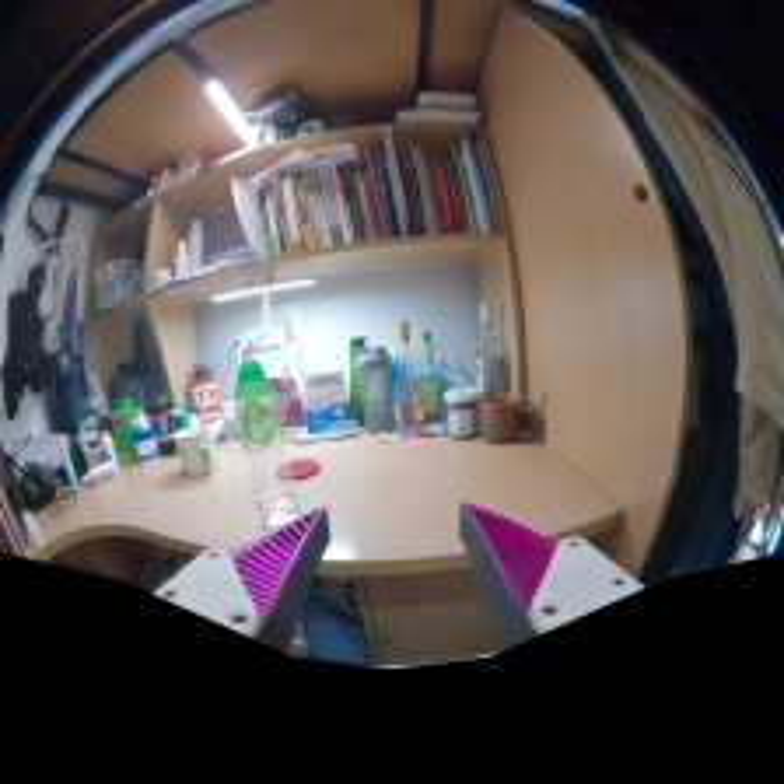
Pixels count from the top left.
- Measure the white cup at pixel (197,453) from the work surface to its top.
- 9.1 centimetres
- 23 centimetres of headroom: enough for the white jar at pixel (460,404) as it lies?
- yep
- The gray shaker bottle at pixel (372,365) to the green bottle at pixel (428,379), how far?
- 15.2 centimetres
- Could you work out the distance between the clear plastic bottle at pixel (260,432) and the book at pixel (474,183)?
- 70.3 centimetres
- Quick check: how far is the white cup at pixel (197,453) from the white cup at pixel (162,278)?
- 49.4 centimetres
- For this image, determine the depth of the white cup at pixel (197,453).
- 53.3 centimetres
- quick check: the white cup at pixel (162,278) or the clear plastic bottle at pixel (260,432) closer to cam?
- the clear plastic bottle
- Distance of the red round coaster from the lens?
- 58.2 centimetres
